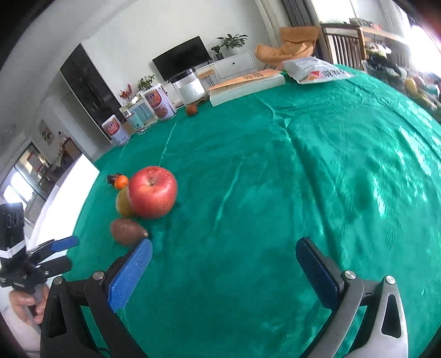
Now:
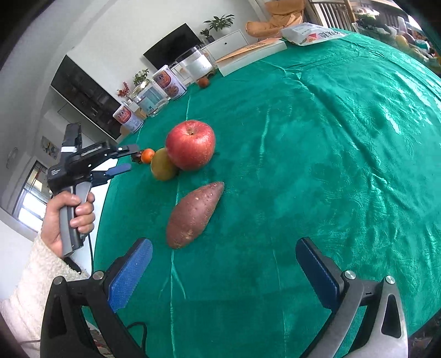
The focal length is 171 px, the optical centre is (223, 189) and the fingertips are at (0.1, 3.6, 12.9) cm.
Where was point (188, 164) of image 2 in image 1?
[144, 215]
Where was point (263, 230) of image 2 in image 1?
[200, 302]
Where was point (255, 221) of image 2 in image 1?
[195, 290]
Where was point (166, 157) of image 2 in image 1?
[129, 199]
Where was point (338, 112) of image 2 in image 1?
[317, 182]
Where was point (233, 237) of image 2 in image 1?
[172, 299]
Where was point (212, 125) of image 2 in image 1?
[182, 169]
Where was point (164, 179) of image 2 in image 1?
[128, 218]
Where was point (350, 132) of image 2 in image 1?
[322, 212]
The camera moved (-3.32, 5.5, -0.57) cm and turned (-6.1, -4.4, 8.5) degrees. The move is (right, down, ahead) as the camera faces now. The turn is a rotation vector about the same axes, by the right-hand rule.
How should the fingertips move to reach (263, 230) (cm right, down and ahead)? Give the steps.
In image 1: (200, 302)
Lens distortion: too large to triangulate
Depth ≈ 15.0 cm
Right of the camera ≈ 3.7 cm
Down from the camera ≈ 3.7 cm
From the fingertips = (right, down, depth) − fingertips = (3.7, 3.7, 15.0) − (0.1, 3.6, 12.9) = (3.6, 0.1, 2.1) cm
Would the fingertips close on that exact spot? no
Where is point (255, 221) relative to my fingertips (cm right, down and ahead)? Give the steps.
In image 1: (195, 290)
Lens distortion: too large to triangulate
Depth ≈ 15.9 cm
Right of the camera = (x − centre x) × depth ÷ focal length = (255 − 223) × 15.9 ÷ 171 = 3.0 cm
Down from the camera = (y − centre y) × depth ÷ focal length = (221 − 189) × 15.9 ÷ 171 = 3.0 cm
From the fingertips = (right, down, depth) − fingertips = (3.0, 3.0, 15.9) − (0.1, 3.6, 12.9) = (2.9, -0.6, 3.0) cm
Would the fingertips close on that exact spot? no
